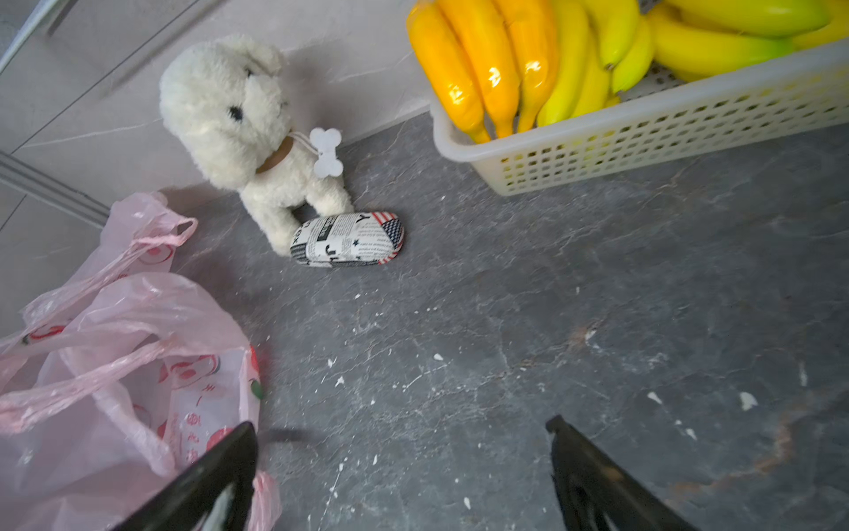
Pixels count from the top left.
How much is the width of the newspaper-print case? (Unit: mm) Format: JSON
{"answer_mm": 62}

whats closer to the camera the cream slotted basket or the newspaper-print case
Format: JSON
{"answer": "cream slotted basket"}

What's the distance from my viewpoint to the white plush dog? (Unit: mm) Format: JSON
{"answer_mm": 284}

